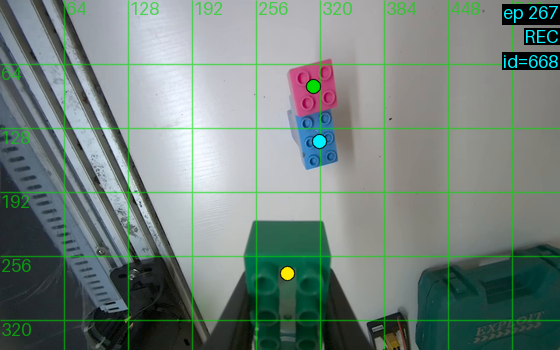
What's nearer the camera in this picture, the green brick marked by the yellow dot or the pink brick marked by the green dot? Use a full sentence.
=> Depth-wise, of the green brick marked by the yellow dot and the pink brick marked by the green dot, the nearer is the green brick.
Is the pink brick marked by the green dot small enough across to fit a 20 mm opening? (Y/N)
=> N
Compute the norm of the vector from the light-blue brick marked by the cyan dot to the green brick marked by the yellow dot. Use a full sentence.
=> The light-blue brick marked by the cyan dot and the green brick marked by the yellow dot sit about 126 mm from each other.
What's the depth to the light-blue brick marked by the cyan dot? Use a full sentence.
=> The light-blue brick marked by the cyan dot lies at roughly 179 mm from the camera.
